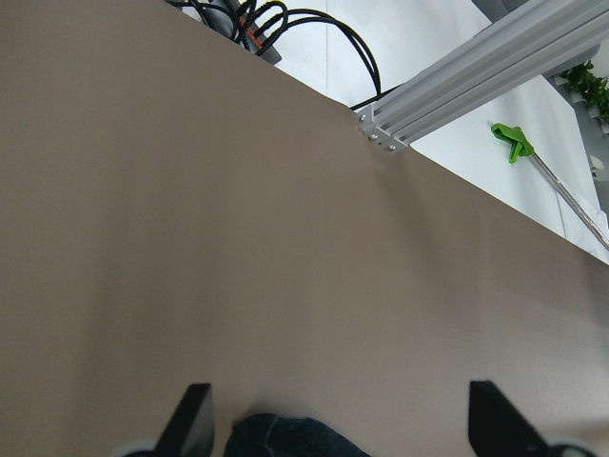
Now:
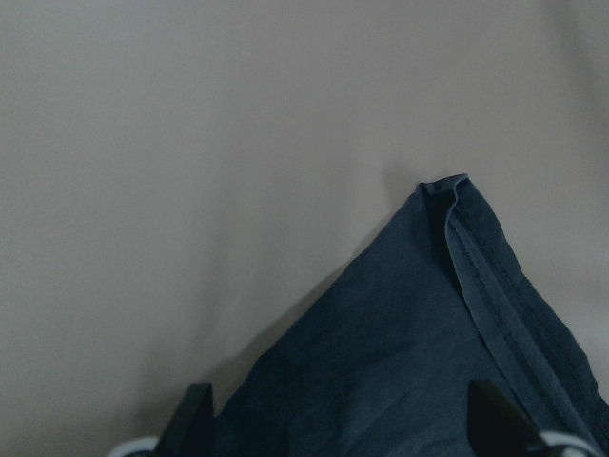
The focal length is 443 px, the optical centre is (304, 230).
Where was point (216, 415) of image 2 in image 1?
out of view
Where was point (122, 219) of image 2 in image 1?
out of view
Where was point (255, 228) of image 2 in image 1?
out of view
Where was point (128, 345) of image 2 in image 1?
out of view
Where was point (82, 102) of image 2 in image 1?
out of view
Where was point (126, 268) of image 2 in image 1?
out of view
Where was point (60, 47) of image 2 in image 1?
out of view
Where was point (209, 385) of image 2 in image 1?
on the gripper
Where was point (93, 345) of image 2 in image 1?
out of view
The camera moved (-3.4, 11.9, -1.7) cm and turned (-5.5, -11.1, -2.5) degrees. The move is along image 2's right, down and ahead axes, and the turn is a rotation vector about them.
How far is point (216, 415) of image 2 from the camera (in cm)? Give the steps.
Match in image 1: out of view, so can't triangulate
Depth by eye ≈ 24.3 cm
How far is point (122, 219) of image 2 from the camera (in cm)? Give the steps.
Match in image 1: out of view, so can't triangulate
Depth by eye ≈ 23.9 cm
